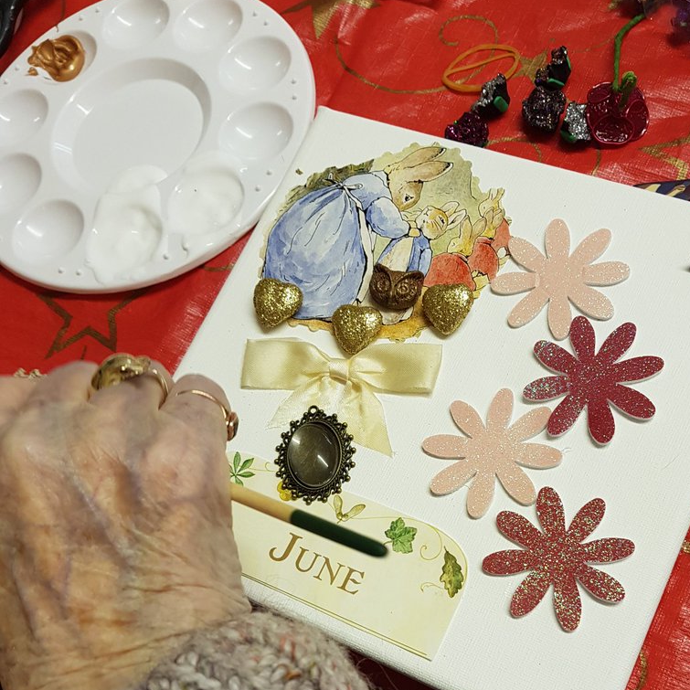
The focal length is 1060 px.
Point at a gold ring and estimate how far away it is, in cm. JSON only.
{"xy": [127, 372], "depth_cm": 35.1}
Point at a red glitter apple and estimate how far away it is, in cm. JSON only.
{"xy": [615, 114], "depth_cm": 45.1}
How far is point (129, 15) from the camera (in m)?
0.507
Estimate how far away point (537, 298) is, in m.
0.400
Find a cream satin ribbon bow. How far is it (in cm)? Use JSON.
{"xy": [341, 380], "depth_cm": 40.4}
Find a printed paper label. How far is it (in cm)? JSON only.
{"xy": [349, 574], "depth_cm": 37.6}
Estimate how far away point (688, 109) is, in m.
0.458
